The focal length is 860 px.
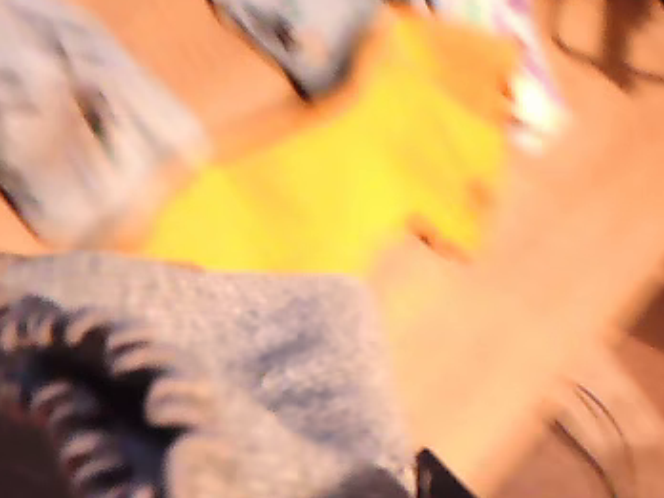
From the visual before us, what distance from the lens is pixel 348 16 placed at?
1.103 ft

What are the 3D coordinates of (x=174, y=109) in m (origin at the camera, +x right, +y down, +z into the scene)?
(-0.051, -0.045, 0.287)

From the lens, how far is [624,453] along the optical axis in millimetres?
1372

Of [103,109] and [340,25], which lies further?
[340,25]

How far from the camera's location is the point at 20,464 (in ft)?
0.789

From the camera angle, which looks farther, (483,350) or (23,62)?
(483,350)

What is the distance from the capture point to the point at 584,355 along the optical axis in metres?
0.374

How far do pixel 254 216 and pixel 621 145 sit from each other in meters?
0.218

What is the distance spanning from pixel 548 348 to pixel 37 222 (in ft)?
0.700

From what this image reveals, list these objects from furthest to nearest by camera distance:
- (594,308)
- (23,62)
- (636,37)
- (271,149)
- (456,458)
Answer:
(636,37) > (594,308) > (456,458) > (271,149) > (23,62)

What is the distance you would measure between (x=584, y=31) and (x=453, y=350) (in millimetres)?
188

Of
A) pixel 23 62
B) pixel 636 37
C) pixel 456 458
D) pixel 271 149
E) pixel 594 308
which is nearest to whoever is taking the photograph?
pixel 23 62

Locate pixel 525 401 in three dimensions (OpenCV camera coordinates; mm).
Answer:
(80, 63, 351)

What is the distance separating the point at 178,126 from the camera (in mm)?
285

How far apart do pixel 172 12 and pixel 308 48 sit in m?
0.050

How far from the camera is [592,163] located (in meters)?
0.407

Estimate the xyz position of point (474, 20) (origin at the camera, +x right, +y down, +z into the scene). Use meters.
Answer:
(0.062, -0.100, 0.380)

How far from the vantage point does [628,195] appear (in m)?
0.414

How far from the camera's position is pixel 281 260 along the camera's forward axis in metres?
0.286

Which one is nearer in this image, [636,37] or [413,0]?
[413,0]

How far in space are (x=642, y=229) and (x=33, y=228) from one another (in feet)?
0.924

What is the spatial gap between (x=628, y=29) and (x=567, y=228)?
0.415 feet

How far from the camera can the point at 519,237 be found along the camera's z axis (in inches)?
14.68
